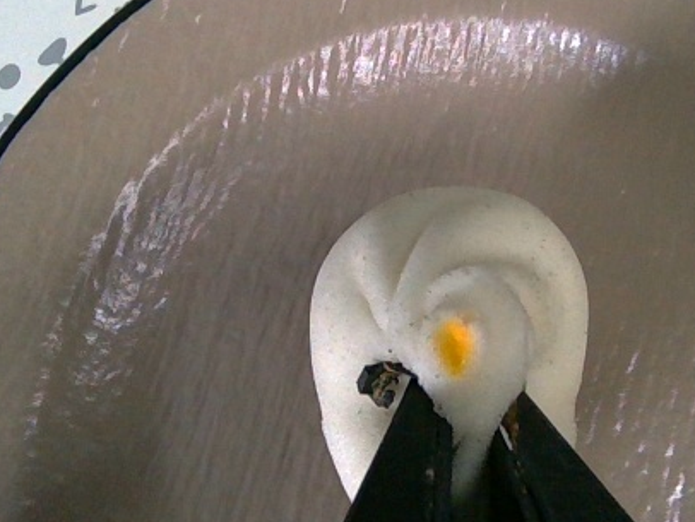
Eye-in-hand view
how far is pixel (522,4) from pixel (493,11) in real life
In m, please.
0.006m

what is distance of pixel (392,202) to the camera
In m, please.
0.101m

Say which is nearer to the lens: pixel (401,240) or pixel (327,64).
Pixel (401,240)

Camera-to-pixel (12,41) range? In m, please.
0.258m

How far are pixel (392,202) and pixel (327,64) from each other? In m, please.
0.071m

In this picture, how far from the camera is pixel (493,11)? In m, please.
0.146m

What's the depth of pixel (96,344) in this frame? In m, please.
0.159m

What's the z-distance of pixel (522,4) from the camera? In m, please.
0.142m

